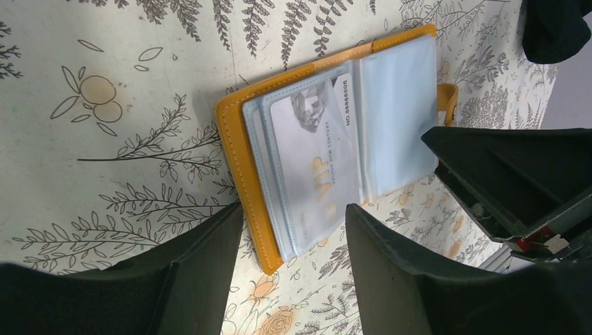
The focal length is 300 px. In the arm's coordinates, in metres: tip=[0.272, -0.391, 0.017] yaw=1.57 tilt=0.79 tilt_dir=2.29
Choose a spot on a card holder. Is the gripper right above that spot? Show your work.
Card holder: pixel (245, 143)
Spot straight below the gripper: (284, 202)
Error right in the picture ≈ -0.018 m
Error up in the picture ≈ 0.035 m
Picture right, in the arm's axes = (cos(yaw), sin(yaw)) = (cos(1.57), sin(1.57)) = (0.001, 1.000)
Picture up, in the arm's axes = (-sin(yaw), cos(yaw)) = (-1.000, 0.001)
Move = error right · picture right + error up · picture up = -0.018 · (0.001, 1.000) + 0.035 · (-1.000, 0.001) = (-0.035, -0.018) m
Goal = tip + move = (0.272, -0.391) + (-0.035, -0.018) = (0.237, -0.409) m
Length of the move = √((-0.035)² + (-0.018)²) = 0.039 m
Lined up (within 0.02 m)? 0.039 ≥ 0.02, so no
